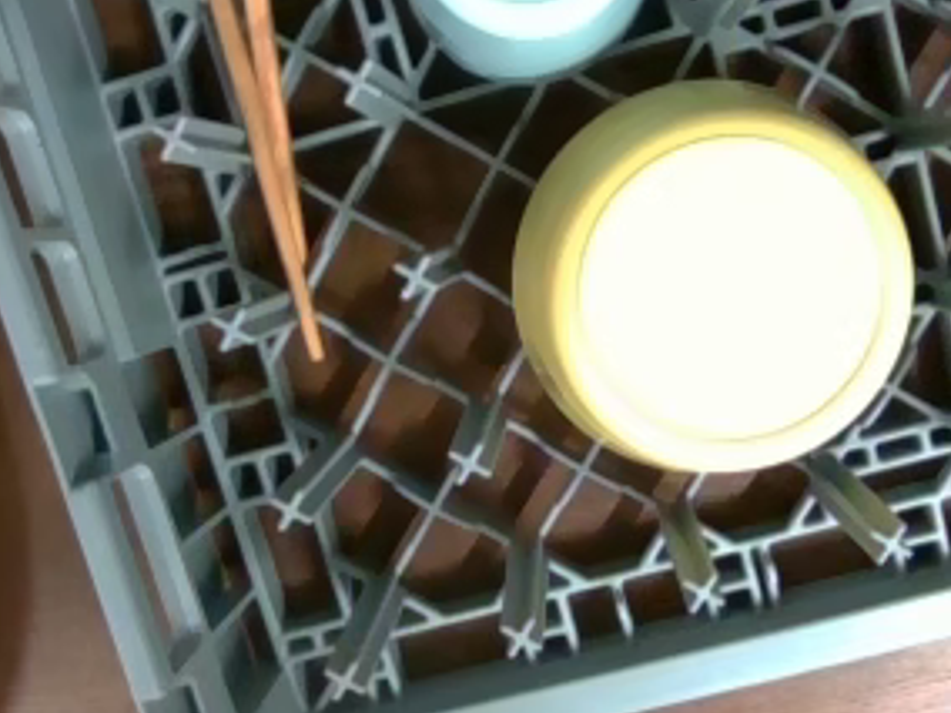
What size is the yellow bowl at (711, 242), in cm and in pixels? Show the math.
True span ≈ 10.7 cm
Edges: (546, 170), (874, 390)
Span in pixels = √((874 − 546)² + (390 − 170)²) = 395 px
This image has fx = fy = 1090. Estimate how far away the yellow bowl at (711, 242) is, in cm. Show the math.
Distance from the camera = focal length × true span / span in pixels = 1090 × 10.7 / 395 = 29.5 cm
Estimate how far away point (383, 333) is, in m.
0.38
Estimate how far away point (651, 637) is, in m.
0.38
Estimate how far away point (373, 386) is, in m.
0.38
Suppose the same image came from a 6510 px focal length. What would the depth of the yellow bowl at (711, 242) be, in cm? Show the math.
Distance from the camera = focal length × true span / span in pixels = 6510 × 10.7 / 395 = 176.3 cm
